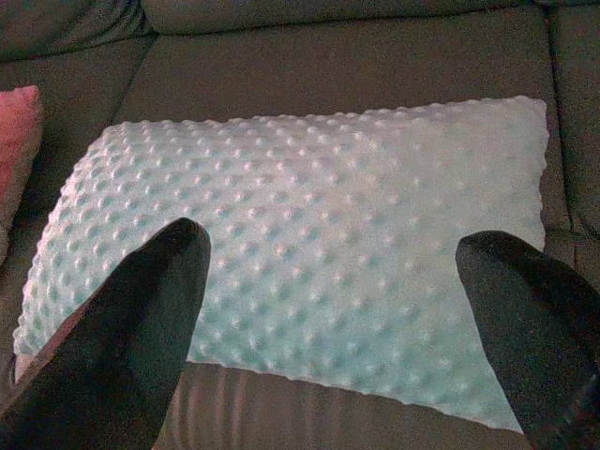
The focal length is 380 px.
Which is nearer in depth, the point at [395, 63] or the point at [396, 381]?
Options: the point at [395, 63] | the point at [396, 381]
=> the point at [396, 381]
What's the camera's distance to the point at [230, 255]?
Options: 25.9 centimeters | 13.9 centimeters | 7.4 centimeters
=> 25.9 centimeters
Looking at this photo, what's the depth of the point at [568, 81]?
Options: 62.2 centimeters | 102.5 centimeters | 37.8 centimeters
=> 37.8 centimeters
camera to the point at [508, 329] distance pls
Options: 8.0 centimeters | 17.0 centimeters
=> 8.0 centimeters
Estimate depth: the point at [221, 347].
Options: 5.5 centimeters | 2.5 centimeters | 12.0 centimeters | 26.1 centimeters
=> 26.1 centimeters
Between the point at [508, 329] and the point at [483, 217], what's the distance?
Options: 16.3 centimeters | 30.4 centimeters
=> 16.3 centimeters
What's the depth to the point at [483, 217]?
Options: 82.3 centimeters | 34.8 centimeters | 22.6 centimeters | 53.5 centimeters
=> 22.6 centimeters
Give me the direct distance from the point at [396, 381] to the point at [221, 347].
Options: 11.8 centimeters | 2.6 centimeters | 5.5 centimeters
=> 11.8 centimeters
